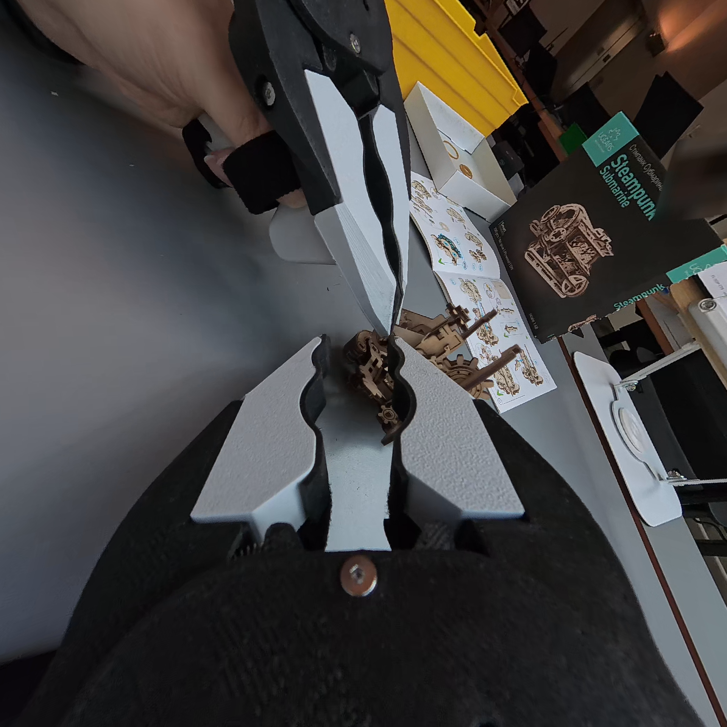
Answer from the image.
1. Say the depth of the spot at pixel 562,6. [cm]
Roughly 449.2 cm
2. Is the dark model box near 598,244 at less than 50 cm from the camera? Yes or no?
Yes
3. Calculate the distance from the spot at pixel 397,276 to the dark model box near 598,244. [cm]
Roughly 32.0 cm
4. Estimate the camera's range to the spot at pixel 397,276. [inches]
Roughly 5.8 in
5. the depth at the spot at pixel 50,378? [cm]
Roughly 11.5 cm
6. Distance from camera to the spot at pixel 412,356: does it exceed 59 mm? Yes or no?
Yes
